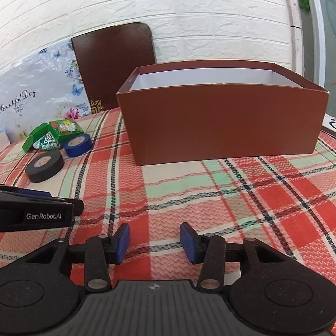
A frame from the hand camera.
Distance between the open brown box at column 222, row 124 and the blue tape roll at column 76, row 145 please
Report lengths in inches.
10.0 inches or so.
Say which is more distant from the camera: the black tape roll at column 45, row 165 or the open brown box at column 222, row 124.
I think the black tape roll.
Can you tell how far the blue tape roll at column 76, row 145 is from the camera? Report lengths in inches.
Roughly 12.7 inches from the viewpoint.
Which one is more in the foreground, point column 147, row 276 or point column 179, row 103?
It looks like point column 147, row 276 is nearer.
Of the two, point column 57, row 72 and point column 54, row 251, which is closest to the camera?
Closer: point column 54, row 251
